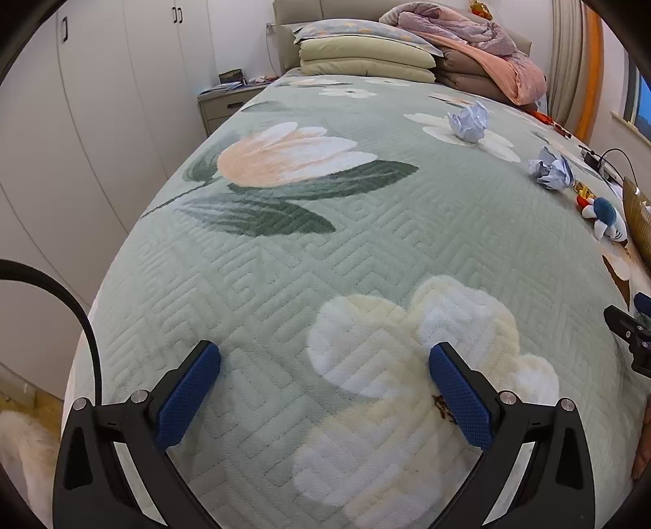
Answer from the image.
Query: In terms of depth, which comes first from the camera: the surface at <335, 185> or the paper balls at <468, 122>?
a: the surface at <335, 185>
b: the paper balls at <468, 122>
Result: a
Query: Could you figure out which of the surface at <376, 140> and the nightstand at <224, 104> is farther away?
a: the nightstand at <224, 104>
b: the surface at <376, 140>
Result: a
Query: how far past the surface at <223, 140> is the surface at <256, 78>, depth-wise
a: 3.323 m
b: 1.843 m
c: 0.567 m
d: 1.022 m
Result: d
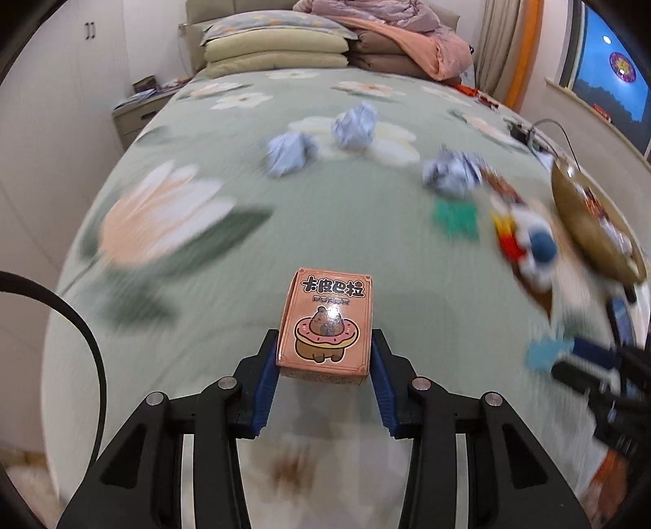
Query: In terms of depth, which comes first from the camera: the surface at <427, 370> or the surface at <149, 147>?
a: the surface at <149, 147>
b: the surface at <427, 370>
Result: b
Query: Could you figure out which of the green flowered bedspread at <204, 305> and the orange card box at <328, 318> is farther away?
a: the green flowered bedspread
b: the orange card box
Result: a
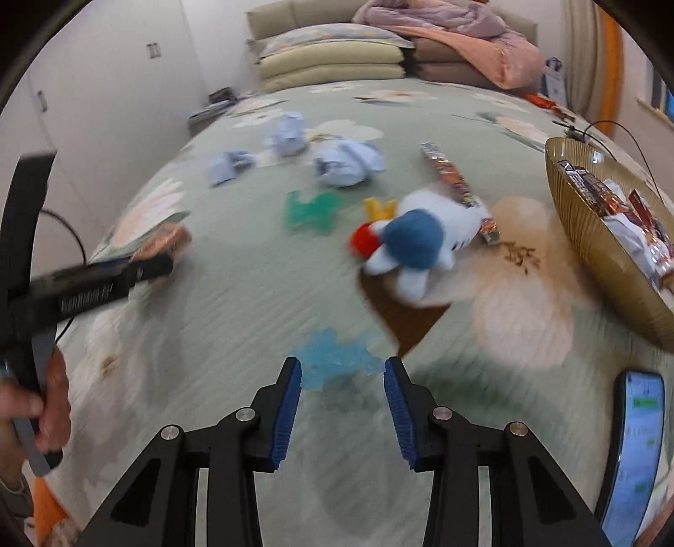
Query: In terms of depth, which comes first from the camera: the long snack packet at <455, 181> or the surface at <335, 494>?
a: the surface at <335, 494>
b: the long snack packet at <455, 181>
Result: a
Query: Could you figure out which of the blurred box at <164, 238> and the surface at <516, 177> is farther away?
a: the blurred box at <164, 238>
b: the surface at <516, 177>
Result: b
